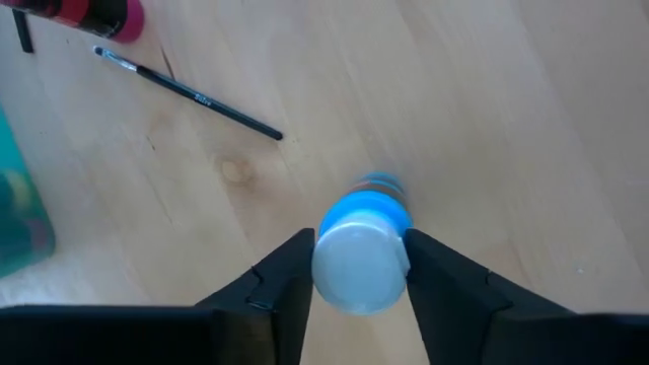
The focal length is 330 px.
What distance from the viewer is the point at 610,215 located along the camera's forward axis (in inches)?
6.05

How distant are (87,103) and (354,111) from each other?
183 millimetres

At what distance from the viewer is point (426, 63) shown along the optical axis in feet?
0.536

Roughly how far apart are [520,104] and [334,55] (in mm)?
96

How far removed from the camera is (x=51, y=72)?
0.224 meters

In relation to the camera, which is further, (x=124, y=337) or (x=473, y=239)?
(x=473, y=239)

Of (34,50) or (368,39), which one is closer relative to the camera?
(368,39)

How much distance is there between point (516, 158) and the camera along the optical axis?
16.0cm

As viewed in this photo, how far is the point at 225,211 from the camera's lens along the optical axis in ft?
0.676

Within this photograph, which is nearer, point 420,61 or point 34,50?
point 420,61

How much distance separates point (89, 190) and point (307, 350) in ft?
0.619

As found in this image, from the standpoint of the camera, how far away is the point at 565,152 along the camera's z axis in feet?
0.506

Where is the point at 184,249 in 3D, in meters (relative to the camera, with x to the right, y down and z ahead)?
(-0.096, 0.043, 0.219)

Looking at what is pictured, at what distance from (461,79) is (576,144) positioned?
0.201 feet

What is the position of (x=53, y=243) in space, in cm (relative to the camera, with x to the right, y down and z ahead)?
(-20.8, 4.4, 24.6)

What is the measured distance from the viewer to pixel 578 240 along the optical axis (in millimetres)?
159

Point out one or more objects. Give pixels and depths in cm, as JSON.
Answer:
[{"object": "blue bottle", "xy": [362, 252], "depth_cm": 8.7}]

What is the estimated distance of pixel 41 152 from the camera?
0.238 metres
